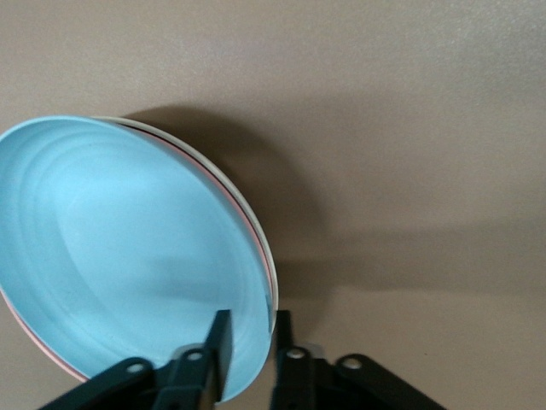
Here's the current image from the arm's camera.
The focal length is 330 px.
the spot at pixel x=11, y=269 → the spot at pixel x=56, y=187 length (centimeters) = 6
the spot at pixel x=460, y=293 → the spot at pixel x=496, y=273 length (centimeters) = 2
the spot at pixel x=48, y=28 → the spot at pixel x=8, y=282 length (centimeters) = 15
distance camera to the spot at pixel x=56, y=187 (centimeters) = 19
the spot at pixel x=11, y=269 range from camera (centimeters) = 20
the spot at pixel x=8, y=282 depth from viewpoint (centimeters) = 20
